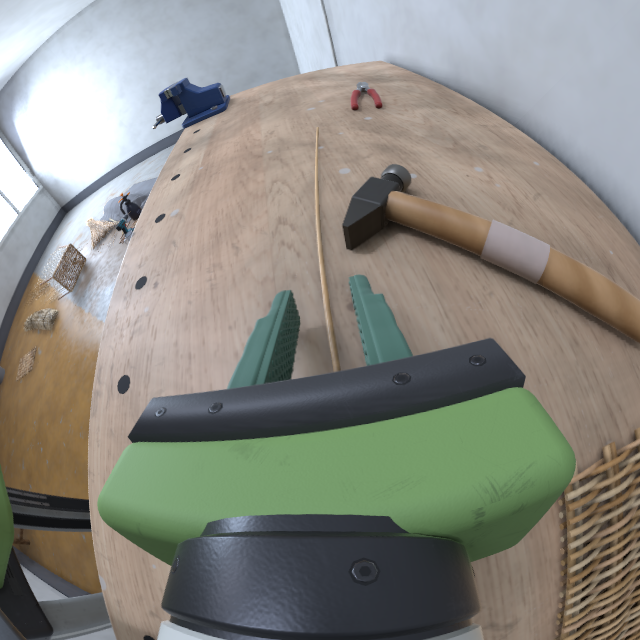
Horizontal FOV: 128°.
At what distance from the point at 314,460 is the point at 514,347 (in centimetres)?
17.4

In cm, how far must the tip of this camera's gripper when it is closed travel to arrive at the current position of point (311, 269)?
5.3

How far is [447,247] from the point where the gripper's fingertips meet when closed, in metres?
0.116

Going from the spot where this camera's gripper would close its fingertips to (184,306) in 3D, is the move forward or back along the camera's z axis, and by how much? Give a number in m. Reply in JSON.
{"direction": "forward", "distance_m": 0.055}

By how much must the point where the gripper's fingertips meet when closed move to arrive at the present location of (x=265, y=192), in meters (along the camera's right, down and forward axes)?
(-0.065, -0.134, 0.118)

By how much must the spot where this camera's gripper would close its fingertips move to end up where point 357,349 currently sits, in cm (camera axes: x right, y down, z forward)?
(2.2, 3.3, 0.2)

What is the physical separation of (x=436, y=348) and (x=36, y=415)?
2.636m

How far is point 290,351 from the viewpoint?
0.145 m

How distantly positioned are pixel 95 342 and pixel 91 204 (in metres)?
2.965

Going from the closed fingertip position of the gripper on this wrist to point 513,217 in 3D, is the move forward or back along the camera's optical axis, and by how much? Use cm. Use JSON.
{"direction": "forward", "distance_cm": 3.2}

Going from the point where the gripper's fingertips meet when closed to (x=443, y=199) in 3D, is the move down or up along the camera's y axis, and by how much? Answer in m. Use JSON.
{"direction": "up", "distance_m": 0.104}

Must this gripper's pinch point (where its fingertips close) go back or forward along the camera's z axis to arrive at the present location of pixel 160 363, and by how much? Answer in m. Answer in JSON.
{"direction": "forward", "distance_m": 0.030}

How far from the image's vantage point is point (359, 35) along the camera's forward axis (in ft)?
2.297

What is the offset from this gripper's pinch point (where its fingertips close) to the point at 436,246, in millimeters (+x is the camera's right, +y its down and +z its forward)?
(93, -47, 32)

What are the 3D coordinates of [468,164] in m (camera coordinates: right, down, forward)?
(0.173, -0.181, 0.268)

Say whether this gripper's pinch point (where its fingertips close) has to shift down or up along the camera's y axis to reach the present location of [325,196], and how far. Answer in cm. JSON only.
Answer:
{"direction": "up", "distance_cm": 11.4}

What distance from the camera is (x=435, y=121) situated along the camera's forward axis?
1.102ft

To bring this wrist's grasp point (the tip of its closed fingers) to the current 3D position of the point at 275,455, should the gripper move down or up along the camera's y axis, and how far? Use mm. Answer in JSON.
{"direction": "down", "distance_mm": 41}

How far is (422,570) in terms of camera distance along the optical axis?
2.7 cm

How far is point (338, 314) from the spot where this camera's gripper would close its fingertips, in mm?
23
